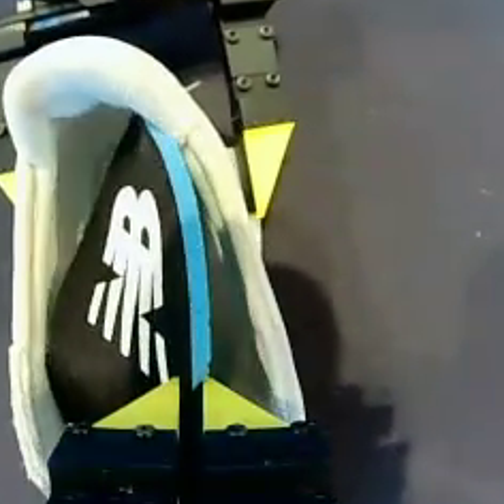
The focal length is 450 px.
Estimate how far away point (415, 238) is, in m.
0.20
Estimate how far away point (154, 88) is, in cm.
10.8
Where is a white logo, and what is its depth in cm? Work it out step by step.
Position in the image: (131, 293)
Edge pixels: (120, 191), (128, 355)
Size in the image = √((128 − 120)² + (355 − 191)²) = 164 px
True size ≈ 4.7 cm
Distance from the camera = focal length × true size / size in the image = 450 × 4.7 / 164 = 12.9 cm
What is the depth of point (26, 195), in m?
0.12
